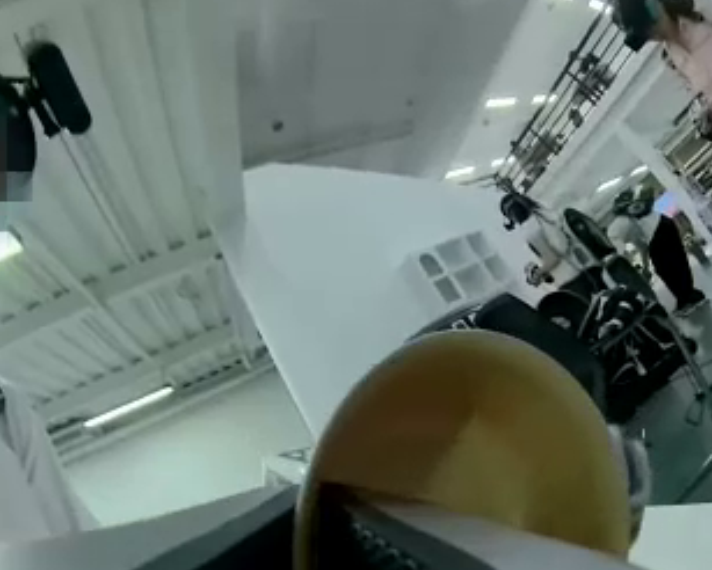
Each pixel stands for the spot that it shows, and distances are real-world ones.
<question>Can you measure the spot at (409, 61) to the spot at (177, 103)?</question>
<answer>5.84 m.</answer>
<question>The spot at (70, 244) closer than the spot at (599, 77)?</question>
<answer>Yes.</answer>
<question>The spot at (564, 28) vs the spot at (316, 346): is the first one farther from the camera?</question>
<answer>Yes.</answer>
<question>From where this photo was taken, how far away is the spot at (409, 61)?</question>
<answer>6.08 m.</answer>
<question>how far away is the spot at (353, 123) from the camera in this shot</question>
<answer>6.85 m.</answer>
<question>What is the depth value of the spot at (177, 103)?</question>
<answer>1.61 m.</answer>
